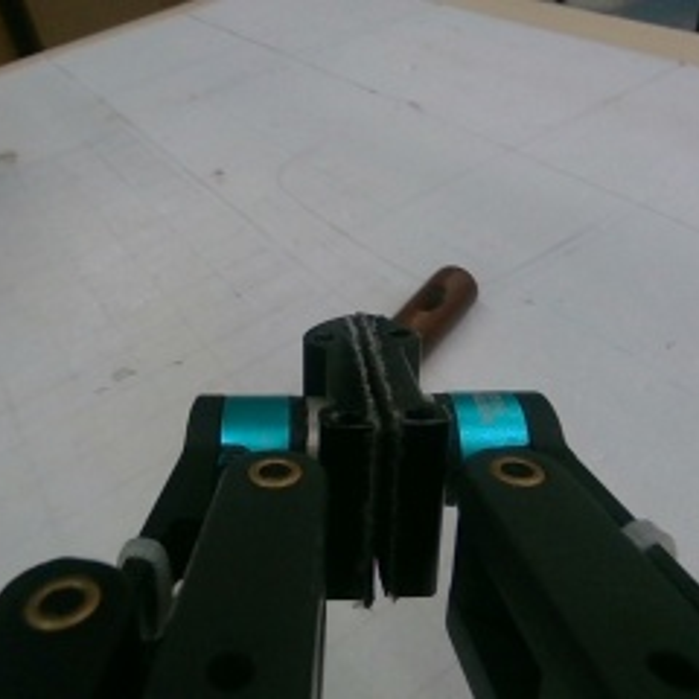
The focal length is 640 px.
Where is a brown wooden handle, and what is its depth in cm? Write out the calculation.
Location: (429, 313)
Edges: (421, 291), (455, 322)
Apparent size = sqrt((455 - 421)^2 + (322 - 291)^2) = 46 px
True size ≈ 1.6 cm
Distance = focal length * true size / apparent size = 640 * 1.6 / 46 = 22.3 cm
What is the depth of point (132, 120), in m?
0.407
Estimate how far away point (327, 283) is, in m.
0.254
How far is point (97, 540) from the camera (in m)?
0.184
